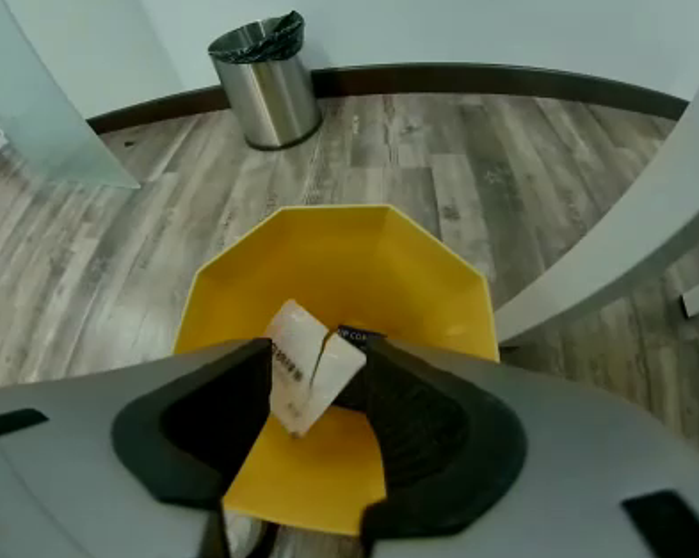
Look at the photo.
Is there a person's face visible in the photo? No, none is visible.
From the camera's point of view, is the yellow trash can seen at (x=367, y=262) or the spot at (x=427, y=166) farther away? spot at (x=427, y=166)
Does the gap between the lens and the spot at (x=333, y=166) exceed 10 inches? (yes/no) yes
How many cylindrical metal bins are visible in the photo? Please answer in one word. One
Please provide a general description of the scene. A gripper with dark fingertips is positioned over a yellow, angular container, with a small pale packet visible between the fingers. The surroundings include a grey wood-look floor and pale walls with a dark baseboard. A shiny metal bin with a black liner stands near the wall in the background.
I'd like to know the distance between the spot at (x=98, y=235) and the yellow trash can seen at (x=367, y=262). In inches, please. No need to be exact. Digits only. 32
How far from the camera would you say the spot at (x=555, y=130) is in inches? No need to be exact. Digits only. 24
